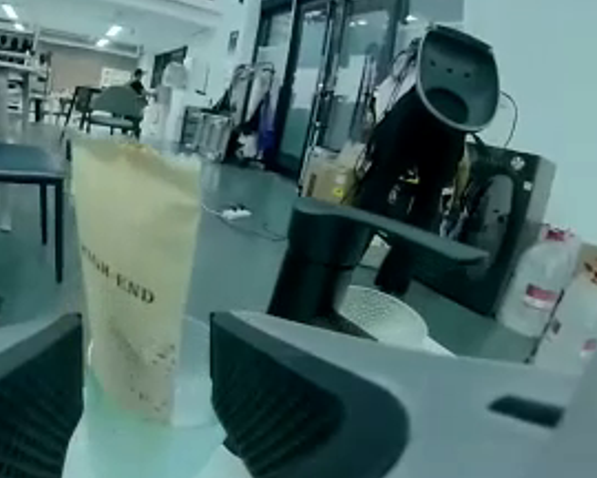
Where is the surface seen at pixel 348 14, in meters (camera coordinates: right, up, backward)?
(0.810, 2.625, -3.731)

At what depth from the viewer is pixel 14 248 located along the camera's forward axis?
0.996m

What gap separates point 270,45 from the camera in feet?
15.478

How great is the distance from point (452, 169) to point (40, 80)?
19.103ft

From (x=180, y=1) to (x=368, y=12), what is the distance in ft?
10.917

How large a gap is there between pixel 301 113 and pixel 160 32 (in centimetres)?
346.3

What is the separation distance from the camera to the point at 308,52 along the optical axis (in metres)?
4.208

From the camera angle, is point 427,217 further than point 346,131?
No

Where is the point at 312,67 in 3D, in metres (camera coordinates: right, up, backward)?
(0.312, 2.173, -4.173)

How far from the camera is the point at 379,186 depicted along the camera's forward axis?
1.479 meters

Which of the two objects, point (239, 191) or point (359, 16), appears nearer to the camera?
point (239, 191)

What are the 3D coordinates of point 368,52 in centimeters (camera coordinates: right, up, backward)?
(91.7, 201.1, -361.8)

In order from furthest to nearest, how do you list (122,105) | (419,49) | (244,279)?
(122,105) > (244,279) > (419,49)

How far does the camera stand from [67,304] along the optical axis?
90.2cm

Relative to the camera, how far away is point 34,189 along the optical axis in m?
1.572

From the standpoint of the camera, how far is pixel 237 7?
15.452 ft

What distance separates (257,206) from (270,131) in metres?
2.085

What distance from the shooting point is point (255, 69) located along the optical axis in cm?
440.5

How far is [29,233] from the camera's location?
1139mm

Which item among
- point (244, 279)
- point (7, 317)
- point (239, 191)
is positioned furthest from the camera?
point (239, 191)

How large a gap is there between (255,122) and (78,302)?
12.897ft

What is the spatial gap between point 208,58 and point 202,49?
0.260m
